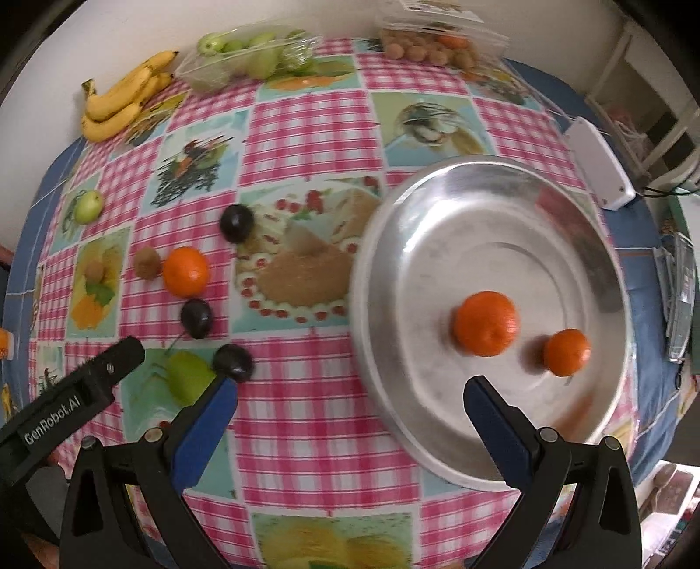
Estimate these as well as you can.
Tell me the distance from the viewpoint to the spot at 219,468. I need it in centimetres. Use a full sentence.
From the viewpoint of this photo, the spot at 219,468 is 14.7 centimetres away.
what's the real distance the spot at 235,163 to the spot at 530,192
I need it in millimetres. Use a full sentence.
As the crow flies, the spot at 235,163 to the spot at 530,192 is 258 millimetres.
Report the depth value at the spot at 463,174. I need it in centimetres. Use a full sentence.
The camera sees the spot at 463,174 at a depth of 16.5 centimetres.
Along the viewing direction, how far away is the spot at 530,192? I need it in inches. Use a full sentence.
The spot at 530,192 has a depth from the camera of 6.7 inches.
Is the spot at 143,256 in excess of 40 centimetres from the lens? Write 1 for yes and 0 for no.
0
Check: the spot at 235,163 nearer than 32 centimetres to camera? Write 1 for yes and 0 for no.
1
